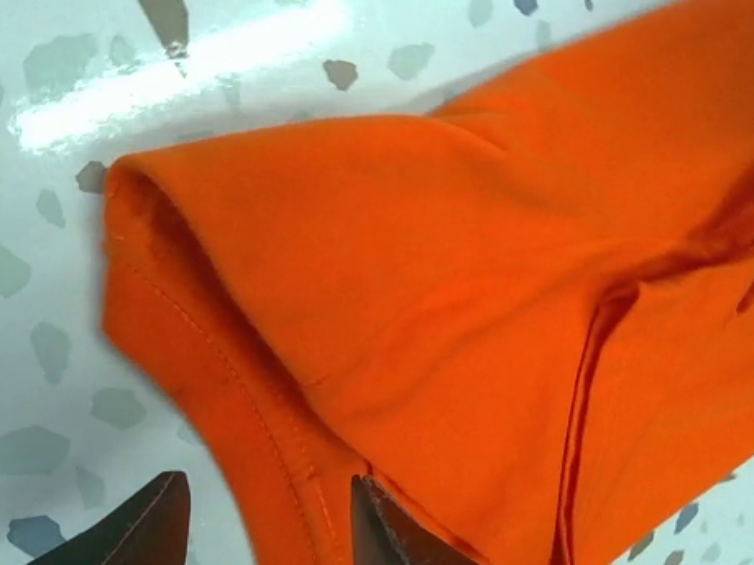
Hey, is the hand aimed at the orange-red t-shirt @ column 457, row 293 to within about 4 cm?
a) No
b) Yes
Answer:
a) No
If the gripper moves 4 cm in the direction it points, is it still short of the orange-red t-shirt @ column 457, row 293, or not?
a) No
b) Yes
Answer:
b) Yes
